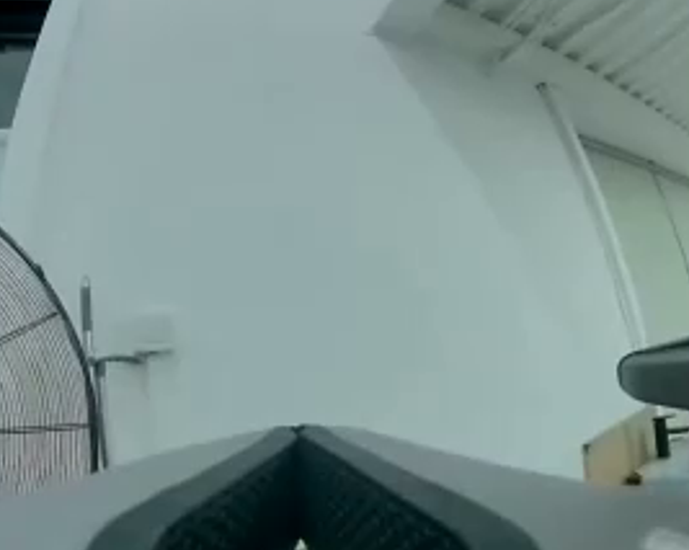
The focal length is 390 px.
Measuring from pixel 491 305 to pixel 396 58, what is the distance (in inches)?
39.10

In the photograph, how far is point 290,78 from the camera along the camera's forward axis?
44.35 inches

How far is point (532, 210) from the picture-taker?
151.3 cm

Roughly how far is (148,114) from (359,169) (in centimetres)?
62.3

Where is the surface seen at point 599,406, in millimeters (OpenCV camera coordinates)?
(998, 517, 1398)

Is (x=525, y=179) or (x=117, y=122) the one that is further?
(x=525, y=179)

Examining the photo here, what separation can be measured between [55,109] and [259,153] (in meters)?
0.550

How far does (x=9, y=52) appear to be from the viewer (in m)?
1.047

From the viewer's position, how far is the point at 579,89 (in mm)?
2076

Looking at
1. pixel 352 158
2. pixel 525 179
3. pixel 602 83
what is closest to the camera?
pixel 352 158

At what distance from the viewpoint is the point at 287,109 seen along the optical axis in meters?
1.088

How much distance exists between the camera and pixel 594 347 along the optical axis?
1.472 meters

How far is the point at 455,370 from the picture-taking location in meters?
1.106

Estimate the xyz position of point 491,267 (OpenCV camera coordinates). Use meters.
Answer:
(0.493, -0.022, 1.296)

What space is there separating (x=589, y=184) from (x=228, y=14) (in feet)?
5.843

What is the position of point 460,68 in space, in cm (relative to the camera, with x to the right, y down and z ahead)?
(54.3, -91.1, 160.6)

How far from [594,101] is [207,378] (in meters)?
2.636

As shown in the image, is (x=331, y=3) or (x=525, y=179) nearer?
(x=331, y=3)

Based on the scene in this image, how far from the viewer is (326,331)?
95.1 centimetres

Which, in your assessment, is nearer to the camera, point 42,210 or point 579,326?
point 42,210

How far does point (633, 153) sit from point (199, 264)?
11.296ft

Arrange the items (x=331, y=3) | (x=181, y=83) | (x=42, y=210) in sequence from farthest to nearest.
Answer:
(x=331, y=3)
(x=181, y=83)
(x=42, y=210)

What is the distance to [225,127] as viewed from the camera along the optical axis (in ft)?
3.189
